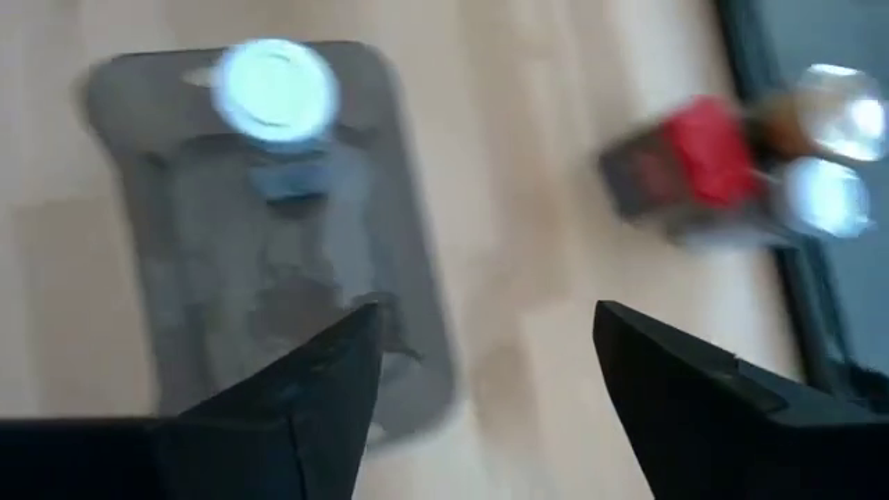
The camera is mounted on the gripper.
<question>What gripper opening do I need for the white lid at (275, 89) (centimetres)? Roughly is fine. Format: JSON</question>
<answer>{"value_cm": 5}</answer>
